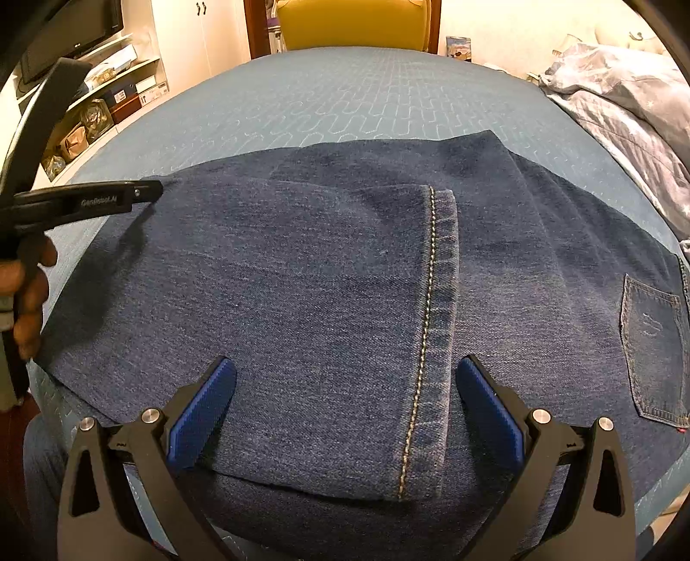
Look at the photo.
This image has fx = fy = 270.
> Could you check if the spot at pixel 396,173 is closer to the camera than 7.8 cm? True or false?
False.
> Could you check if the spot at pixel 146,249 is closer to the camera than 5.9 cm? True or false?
False.
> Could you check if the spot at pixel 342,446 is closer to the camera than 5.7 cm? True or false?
False.
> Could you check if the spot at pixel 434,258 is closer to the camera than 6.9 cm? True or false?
False.
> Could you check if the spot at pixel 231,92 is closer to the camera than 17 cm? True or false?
False.
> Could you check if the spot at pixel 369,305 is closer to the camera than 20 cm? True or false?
True.
